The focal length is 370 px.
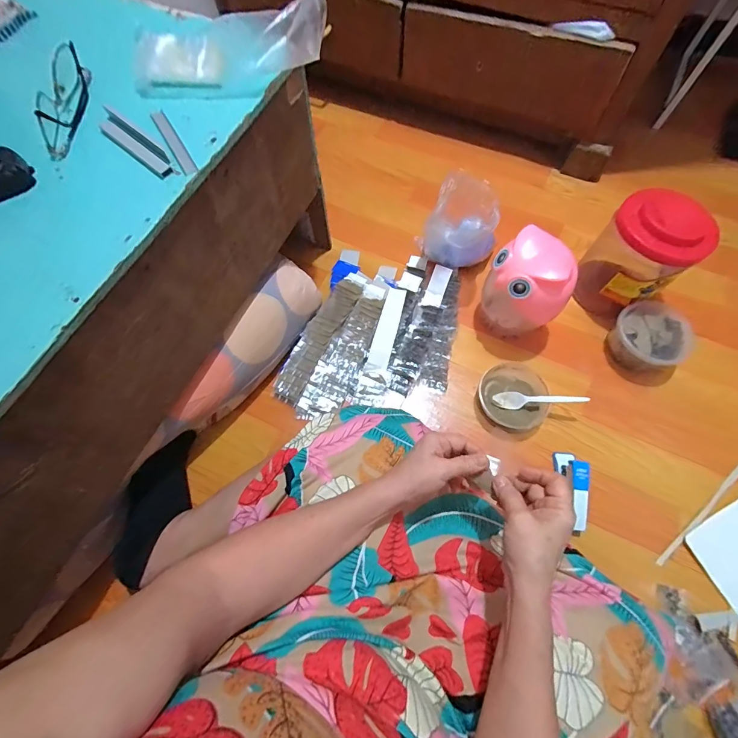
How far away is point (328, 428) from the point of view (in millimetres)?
499

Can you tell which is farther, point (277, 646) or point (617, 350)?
point (617, 350)

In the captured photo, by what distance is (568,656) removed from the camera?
375mm

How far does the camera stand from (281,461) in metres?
0.48

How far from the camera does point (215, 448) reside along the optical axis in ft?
2.02

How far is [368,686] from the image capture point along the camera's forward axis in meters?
0.33

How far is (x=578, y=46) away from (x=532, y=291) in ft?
1.63

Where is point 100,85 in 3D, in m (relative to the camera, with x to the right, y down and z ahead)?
(-0.303, -0.320, 0.416)

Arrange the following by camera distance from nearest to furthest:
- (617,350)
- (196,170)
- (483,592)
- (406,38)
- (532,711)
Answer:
1. (532,711)
2. (196,170)
3. (483,592)
4. (617,350)
5. (406,38)

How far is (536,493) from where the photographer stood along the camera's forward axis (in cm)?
40.5

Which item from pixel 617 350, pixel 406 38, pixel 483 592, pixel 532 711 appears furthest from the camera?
pixel 406 38

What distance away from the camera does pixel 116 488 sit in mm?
454

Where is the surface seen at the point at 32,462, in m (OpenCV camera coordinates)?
(-0.308, 0.085, 0.338)

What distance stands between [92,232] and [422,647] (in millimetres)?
640

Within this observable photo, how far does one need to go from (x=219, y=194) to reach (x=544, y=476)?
47.8 centimetres

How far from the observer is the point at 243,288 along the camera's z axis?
53.5cm

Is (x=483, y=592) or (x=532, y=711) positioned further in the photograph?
(x=483, y=592)

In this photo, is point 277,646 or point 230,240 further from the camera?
point 230,240

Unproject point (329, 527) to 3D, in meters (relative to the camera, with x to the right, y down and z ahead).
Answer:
(-0.041, 0.164, 0.379)

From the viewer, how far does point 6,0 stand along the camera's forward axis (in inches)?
17.21

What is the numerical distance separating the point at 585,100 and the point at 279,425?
848 mm

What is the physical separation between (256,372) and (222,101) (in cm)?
35.7

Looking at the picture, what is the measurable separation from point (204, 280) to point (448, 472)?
14.39 inches
